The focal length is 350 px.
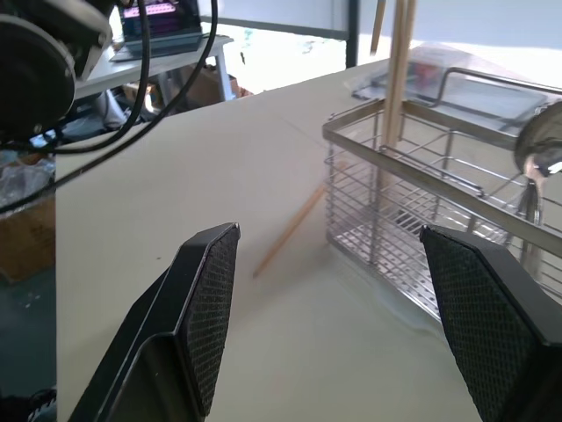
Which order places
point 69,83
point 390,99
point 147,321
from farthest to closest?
point 390,99, point 69,83, point 147,321

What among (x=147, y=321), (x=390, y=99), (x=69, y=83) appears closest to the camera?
(x=147, y=321)

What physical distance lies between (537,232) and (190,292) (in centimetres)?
18.5

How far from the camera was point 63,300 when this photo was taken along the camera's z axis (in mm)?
351

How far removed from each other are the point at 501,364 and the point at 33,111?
0.26 meters

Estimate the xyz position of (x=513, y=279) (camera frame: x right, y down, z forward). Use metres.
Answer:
(0.046, 0.013, 0.067)

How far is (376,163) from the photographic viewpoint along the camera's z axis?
0.829 ft

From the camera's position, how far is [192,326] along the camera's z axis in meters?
0.06

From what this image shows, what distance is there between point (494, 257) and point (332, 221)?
0.965 ft

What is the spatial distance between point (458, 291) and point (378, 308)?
0.25 m

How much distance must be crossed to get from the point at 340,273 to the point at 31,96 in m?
0.29

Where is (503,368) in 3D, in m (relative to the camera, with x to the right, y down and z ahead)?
(0.042, 0.029, 0.063)

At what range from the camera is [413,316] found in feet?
0.99

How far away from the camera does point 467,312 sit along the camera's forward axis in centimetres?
7.6

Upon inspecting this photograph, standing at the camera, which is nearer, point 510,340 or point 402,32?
point 510,340

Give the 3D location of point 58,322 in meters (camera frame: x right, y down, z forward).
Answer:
(-0.212, 0.108, 0.332)

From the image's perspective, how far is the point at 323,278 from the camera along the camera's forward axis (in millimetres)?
345

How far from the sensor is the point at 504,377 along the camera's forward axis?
6.3 cm

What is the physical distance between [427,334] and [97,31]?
0.34 meters

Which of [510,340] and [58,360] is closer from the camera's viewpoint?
[510,340]

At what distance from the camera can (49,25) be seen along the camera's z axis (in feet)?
0.69

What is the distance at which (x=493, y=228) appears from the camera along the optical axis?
0.690 feet

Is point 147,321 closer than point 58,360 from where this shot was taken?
Yes
